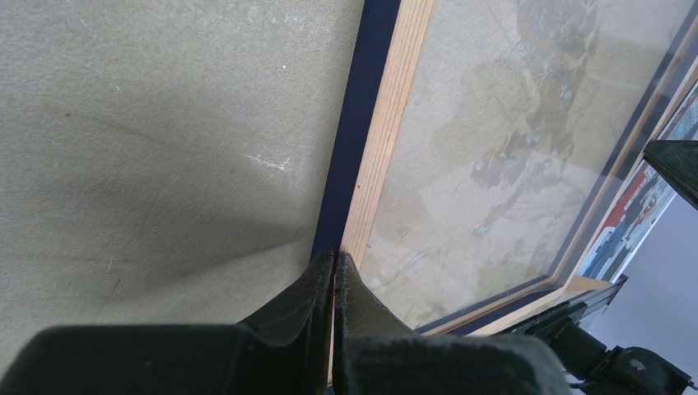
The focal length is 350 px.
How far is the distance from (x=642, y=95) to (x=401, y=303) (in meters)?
0.285

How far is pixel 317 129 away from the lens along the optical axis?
0.135 metres

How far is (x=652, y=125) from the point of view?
1.134 feet

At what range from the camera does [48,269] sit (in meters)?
0.105

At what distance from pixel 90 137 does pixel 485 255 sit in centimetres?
25.6

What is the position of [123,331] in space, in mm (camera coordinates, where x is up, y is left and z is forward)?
(-12, 22, 33)

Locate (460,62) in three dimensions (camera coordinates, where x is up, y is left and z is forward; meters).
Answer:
(0.064, -0.049, 0.163)

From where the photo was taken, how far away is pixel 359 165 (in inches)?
5.44

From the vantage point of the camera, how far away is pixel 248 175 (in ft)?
0.420

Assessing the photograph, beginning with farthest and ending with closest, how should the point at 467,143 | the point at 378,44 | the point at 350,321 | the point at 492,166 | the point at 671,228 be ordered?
the point at 671,228 > the point at 492,166 > the point at 467,143 > the point at 378,44 > the point at 350,321

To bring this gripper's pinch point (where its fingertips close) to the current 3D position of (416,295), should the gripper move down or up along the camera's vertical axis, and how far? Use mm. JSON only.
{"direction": "down", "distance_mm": 41}

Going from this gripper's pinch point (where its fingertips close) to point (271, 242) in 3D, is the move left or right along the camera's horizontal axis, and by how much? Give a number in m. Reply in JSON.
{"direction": "left", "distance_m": 0.027}

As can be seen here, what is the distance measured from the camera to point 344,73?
0.131 m

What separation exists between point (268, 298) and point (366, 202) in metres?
0.064

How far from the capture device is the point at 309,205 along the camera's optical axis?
0.150m

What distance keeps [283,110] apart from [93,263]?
3.10 inches

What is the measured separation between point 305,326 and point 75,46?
0.087 metres

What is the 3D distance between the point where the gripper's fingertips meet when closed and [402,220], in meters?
0.058

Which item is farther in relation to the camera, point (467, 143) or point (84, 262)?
point (467, 143)

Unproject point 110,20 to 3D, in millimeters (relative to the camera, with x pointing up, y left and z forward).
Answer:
(45, 61, 87)

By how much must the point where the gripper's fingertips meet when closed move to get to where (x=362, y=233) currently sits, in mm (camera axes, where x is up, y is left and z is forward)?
(10, -12, 9)

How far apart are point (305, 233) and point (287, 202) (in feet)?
0.064

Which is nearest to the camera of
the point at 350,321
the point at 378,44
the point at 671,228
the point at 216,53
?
the point at 350,321

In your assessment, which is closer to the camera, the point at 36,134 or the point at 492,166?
the point at 36,134

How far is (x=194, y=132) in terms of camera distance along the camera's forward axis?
0.111 meters

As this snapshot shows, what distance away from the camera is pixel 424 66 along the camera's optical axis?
151 millimetres

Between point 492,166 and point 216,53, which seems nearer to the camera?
point 216,53
